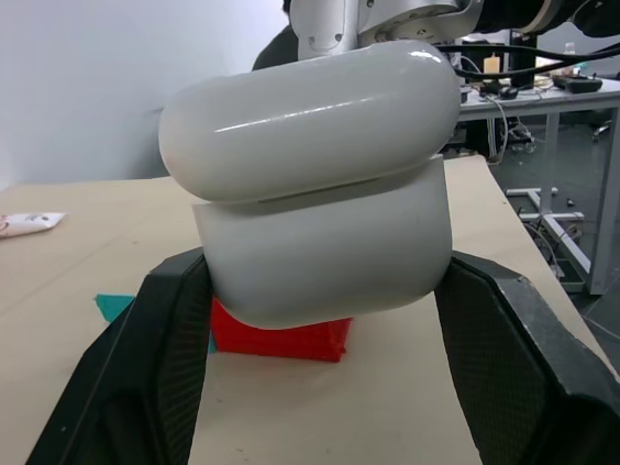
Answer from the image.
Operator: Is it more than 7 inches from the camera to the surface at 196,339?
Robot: no
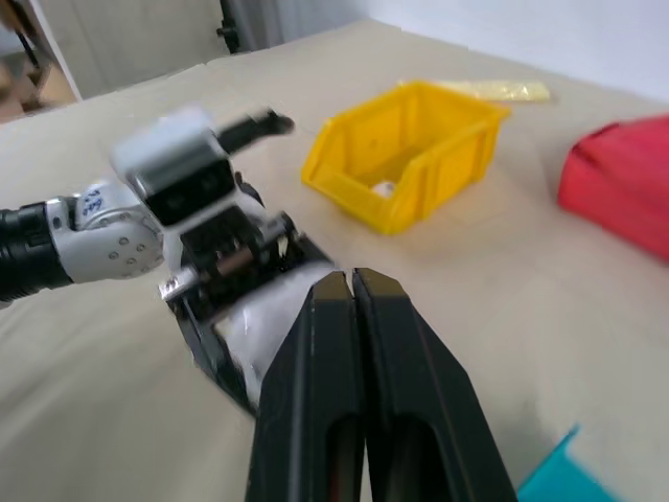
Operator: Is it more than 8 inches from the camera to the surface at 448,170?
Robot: yes
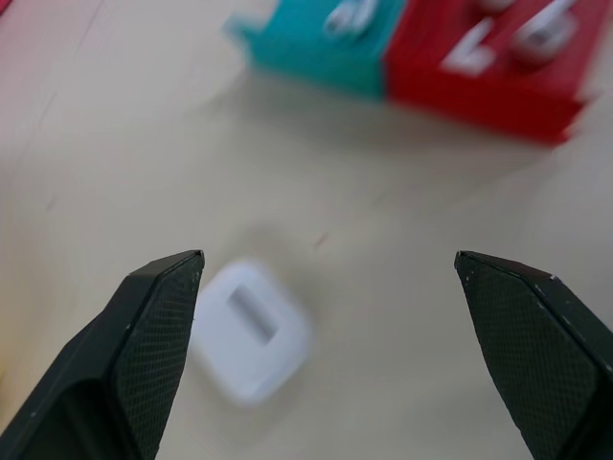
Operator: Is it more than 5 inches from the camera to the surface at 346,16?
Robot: yes
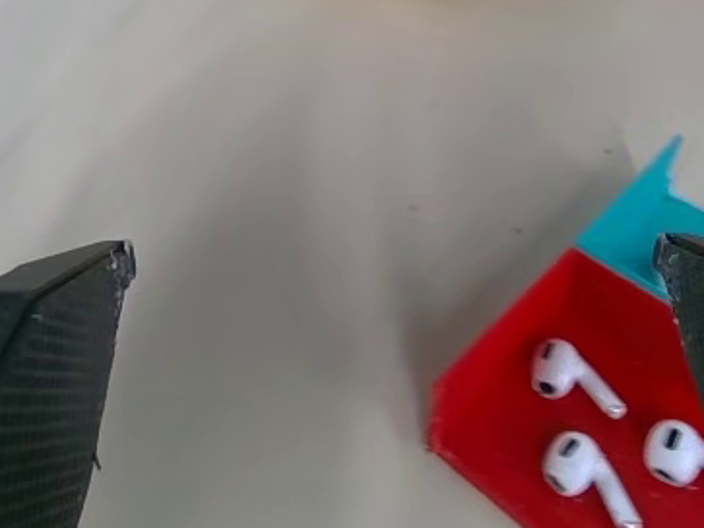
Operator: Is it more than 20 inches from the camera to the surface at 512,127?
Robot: no
